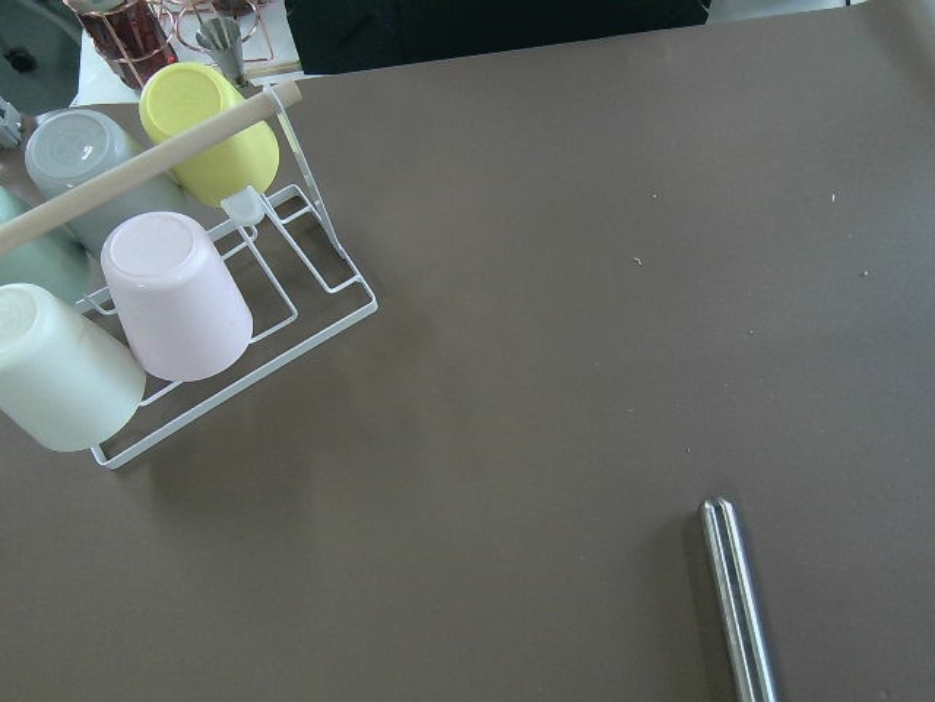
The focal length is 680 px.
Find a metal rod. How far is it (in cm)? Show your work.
Position in the image: (741, 622)
Opposite edges: (719, 605), (754, 597)
Size in pixels = √((754 - 719)² + (605 - 597)²) = 36 px
Physical size ≈ 2.3 cm
Distance from the camera = focal length × physical size / size in pixels = 680 × 2.3 / 36 = 43.4 cm
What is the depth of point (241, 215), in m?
0.378
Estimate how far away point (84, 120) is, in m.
0.400
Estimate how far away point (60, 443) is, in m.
0.398
